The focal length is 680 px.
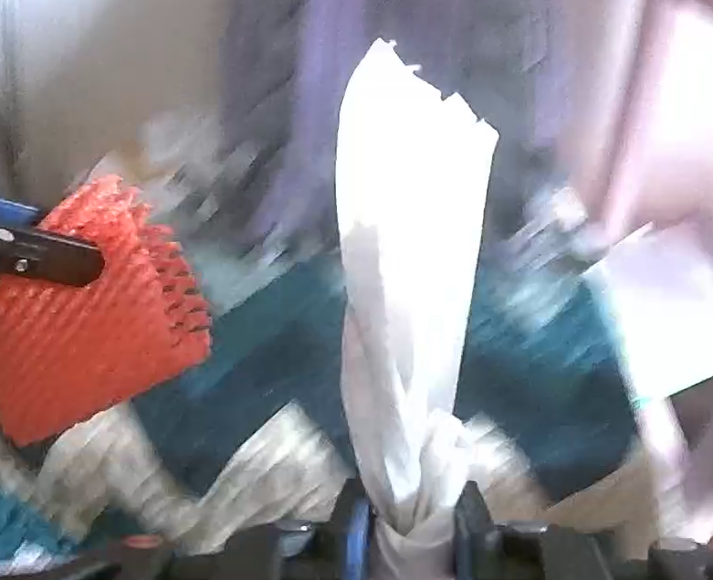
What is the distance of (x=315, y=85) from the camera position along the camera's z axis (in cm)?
64.6

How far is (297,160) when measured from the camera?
26.15 inches

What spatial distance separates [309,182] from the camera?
2.213 feet

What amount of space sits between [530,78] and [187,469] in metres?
0.493

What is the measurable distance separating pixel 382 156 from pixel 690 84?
85.4 cm

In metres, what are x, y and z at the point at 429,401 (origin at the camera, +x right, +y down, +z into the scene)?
(0.013, 0.020, 0.119)

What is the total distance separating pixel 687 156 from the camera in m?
0.875

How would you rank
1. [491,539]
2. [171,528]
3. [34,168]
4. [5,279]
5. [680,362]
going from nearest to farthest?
[491,539], [5,279], [171,528], [680,362], [34,168]

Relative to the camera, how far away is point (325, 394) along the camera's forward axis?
55.6 centimetres

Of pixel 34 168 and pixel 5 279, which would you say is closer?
pixel 5 279

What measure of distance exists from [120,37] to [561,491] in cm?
75.0

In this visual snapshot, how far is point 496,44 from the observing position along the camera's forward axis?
2.121ft

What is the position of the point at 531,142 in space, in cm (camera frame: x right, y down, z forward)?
(17.5, -15.2, 66.5)

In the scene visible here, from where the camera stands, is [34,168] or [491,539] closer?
[491,539]

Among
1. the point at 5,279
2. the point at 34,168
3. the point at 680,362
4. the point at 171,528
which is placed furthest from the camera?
the point at 34,168

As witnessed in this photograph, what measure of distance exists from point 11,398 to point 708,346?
2.521 feet

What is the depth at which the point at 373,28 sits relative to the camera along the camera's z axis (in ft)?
2.138

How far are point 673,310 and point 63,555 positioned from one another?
2.499 ft

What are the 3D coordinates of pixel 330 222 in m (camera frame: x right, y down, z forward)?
(-0.026, -0.069, 0.695)

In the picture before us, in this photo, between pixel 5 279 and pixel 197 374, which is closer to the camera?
pixel 5 279

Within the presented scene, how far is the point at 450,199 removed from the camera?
122mm

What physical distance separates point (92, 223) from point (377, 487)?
18.3 cm

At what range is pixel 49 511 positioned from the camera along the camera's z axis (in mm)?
564
